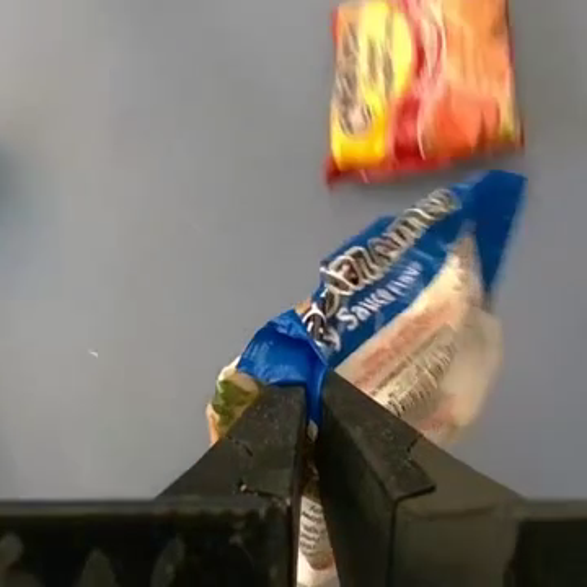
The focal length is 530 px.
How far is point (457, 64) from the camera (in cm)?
29.8
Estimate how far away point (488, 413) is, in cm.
27.0
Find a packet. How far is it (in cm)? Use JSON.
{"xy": [423, 100], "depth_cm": 30.2}
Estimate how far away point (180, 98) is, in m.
0.416
